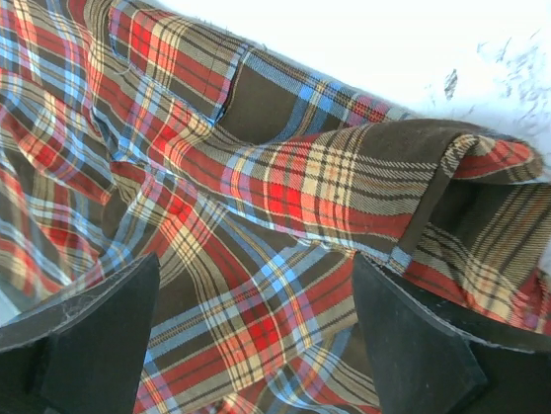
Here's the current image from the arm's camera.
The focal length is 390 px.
[request] Need to know the nearer one: the point at (420,28) or the point at (205,281).
[reply] point at (420,28)
[request] How far does the camera sit from the point at (235,386) in inches? No need to be exact. Digits only.
[reply] 10
[request] Identify whichever of the point at (433,271) and the point at (114,322) lies farther from the camera.
[reply] point at (433,271)
[request] Could you work out the distance between the point at (254,395) and the point at (433,271) in inches? No need to be exact. Digits only.
[reply] 8
[request] Am I right that the point at (254,395) is closer to the camera than the point at (224,16), or not?
[reply] no
